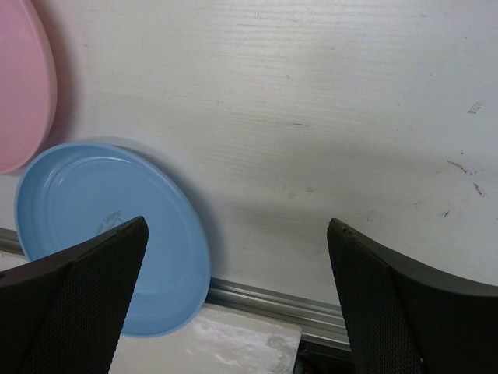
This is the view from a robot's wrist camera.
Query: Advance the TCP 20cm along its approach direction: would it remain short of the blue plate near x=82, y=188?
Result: no
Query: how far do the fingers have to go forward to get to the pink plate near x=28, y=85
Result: approximately 15.1cm
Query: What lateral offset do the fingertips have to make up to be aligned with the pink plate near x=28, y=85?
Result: left by 18.4cm
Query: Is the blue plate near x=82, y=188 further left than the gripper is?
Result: yes
